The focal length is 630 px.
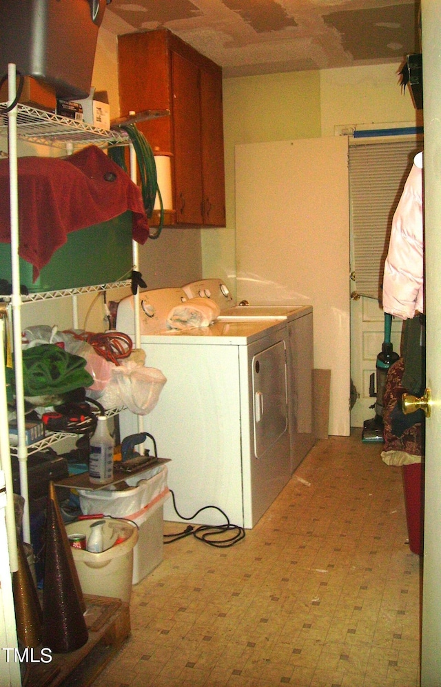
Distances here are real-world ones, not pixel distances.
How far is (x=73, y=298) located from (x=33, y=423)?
971 mm

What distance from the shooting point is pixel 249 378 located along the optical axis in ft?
9.50

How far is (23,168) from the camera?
204 cm

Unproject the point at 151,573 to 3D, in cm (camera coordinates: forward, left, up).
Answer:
(258, 28, -94)

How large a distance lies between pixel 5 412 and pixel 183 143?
262cm

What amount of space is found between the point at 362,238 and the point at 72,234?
2688mm

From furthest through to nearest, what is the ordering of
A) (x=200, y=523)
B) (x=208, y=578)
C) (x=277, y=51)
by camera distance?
1. (x=277, y=51)
2. (x=200, y=523)
3. (x=208, y=578)

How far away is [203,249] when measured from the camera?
15.7ft

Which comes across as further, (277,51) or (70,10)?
(277,51)

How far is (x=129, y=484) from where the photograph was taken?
2.54 m

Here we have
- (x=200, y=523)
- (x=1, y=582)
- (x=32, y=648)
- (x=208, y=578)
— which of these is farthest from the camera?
(x=200, y=523)

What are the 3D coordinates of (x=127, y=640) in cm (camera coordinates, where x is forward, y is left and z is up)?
(211, 31, -99)

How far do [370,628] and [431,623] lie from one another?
0.78 metres

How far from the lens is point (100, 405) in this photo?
2410mm

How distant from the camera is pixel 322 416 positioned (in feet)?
14.3

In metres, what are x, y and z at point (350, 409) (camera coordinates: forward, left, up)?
(4.48, -0.92, -0.47)

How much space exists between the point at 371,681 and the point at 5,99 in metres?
2.13

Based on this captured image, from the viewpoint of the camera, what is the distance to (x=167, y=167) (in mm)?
3367

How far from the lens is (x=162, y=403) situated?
3.05 meters

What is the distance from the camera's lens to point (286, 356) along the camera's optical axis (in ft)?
11.4

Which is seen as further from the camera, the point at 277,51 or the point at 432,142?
the point at 277,51

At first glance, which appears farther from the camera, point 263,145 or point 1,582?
point 263,145

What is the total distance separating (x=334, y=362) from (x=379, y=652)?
255 centimetres
